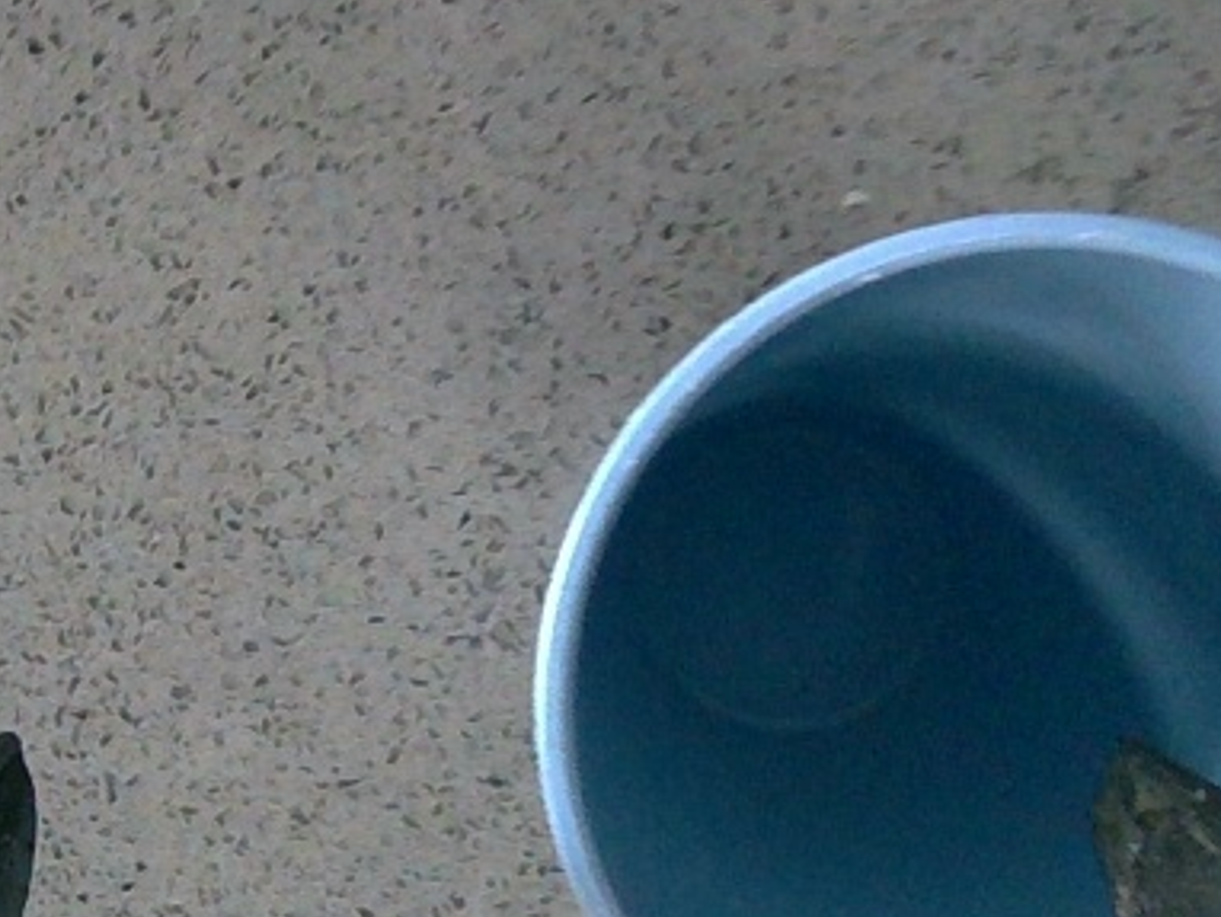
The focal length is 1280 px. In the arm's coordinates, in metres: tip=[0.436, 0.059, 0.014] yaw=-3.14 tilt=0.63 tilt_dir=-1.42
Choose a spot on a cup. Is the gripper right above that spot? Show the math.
Cup: at (941, 691)
Going straight down, the gripper lands at: (539, 782)
Error right in the picture: about 0.061 m
Error up in the picture: about 0.005 m
Picture right, in the arm's axes = (cos(yaw), sin(yaw)) = (cos(-3.14), sin(-3.14)) = (-1.000, -0.002)
Picture up, in the arm's axes = (-sin(yaw), cos(yaw)) = (0.002, -1.000)
Move = error right * picture right + error up * picture up = 0.061 * (-1.000, -0.002) + 0.005 * (0.002, -1.000) = (-0.061, -0.005) m
New position = tip + move = (0.436, 0.059) + (-0.061, -0.005) = (0.375, 0.054) m
Length of the move = sqrt((-0.061)^2 + (-0.005)^2) = 0.061 m
Lined up (within 0.02 m)? 0.061 >= 0.02, so no
